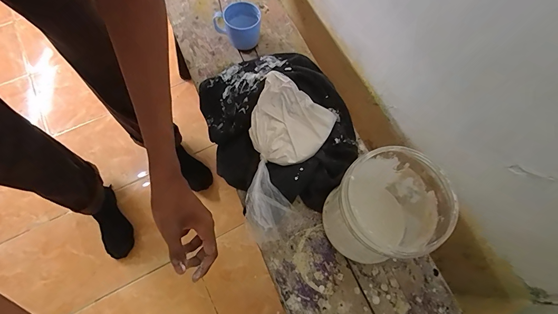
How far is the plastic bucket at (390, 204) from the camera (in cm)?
45.1
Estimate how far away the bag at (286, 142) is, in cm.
52.1
